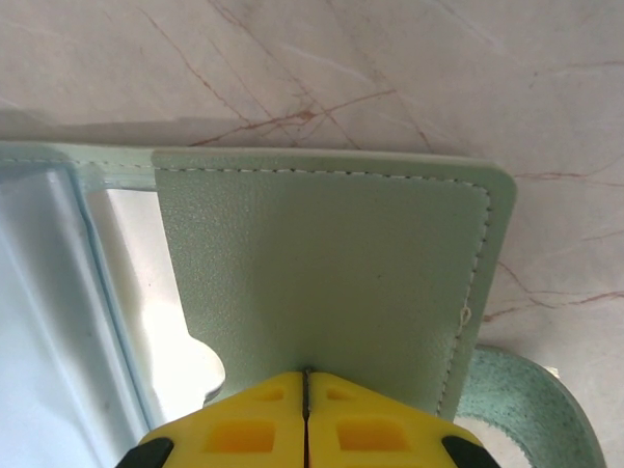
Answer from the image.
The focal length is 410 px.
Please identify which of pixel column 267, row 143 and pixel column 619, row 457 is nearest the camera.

pixel column 267, row 143

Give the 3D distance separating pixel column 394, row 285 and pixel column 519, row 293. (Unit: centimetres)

2.5 centimetres

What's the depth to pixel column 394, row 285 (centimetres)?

7.6 centimetres

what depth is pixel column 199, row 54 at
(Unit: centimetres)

6.3 centimetres

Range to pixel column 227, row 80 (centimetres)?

6.5 centimetres

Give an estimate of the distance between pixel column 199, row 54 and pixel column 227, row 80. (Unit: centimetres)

0.6 centimetres

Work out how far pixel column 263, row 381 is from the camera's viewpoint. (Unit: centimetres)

8.2 centimetres

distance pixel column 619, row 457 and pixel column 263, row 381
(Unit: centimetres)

8.9 centimetres

